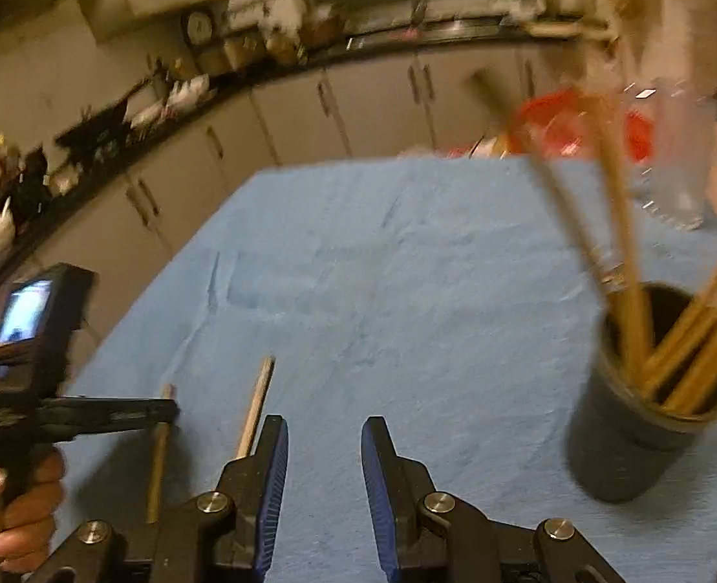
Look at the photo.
Q: How far into the scene is pixel (224, 180), counting from the camera? Report lengths in millimeters.
A: 1428 mm
Q: In three-dimensional space, how far apart are pixel (299, 116) and pixel (339, 449)? Report lengths in millimeters.
A: 1571 mm
Q: Does the camera see pixel (415, 451) at a greater distance than pixel (65, 191)? True or false?
A: false
Q: What is the depth separation between pixel (206, 553) and pixel (321, 332), the farther of the two? Report lengths in millimeters.
A: 271 mm
Q: Depth-wise, which is further back, pixel (339, 449) or pixel (299, 116)?
A: pixel (299, 116)
